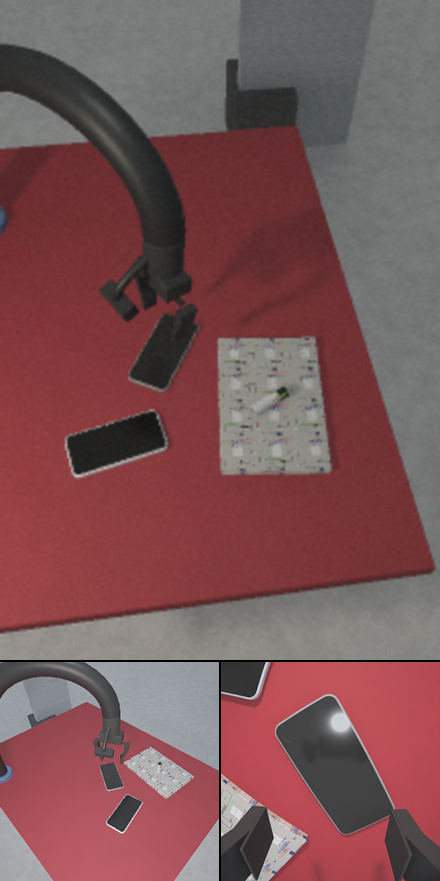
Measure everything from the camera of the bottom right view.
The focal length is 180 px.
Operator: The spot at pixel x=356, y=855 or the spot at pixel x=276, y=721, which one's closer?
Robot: the spot at pixel x=276, y=721
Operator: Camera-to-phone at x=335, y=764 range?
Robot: 17.4 cm
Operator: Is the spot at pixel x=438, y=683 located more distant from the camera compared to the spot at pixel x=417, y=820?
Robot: no
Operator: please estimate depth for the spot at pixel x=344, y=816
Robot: 19.3 cm
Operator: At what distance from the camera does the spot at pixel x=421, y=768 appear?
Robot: 17.9 cm
